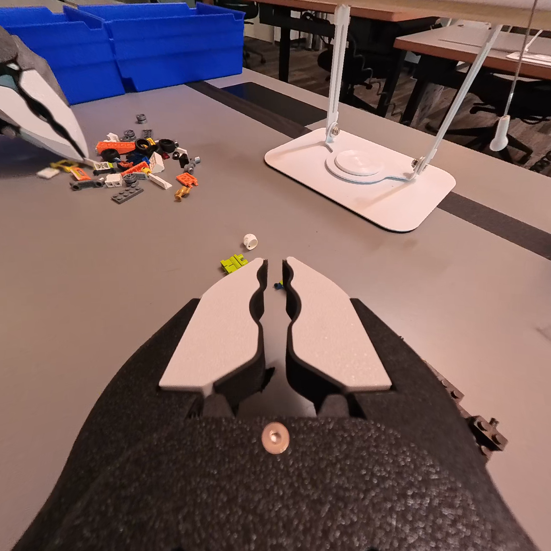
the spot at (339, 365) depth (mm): 69
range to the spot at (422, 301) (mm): 198
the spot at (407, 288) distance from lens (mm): 205
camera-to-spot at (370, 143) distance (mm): 362
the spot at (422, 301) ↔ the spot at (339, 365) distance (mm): 168
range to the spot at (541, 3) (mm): 143
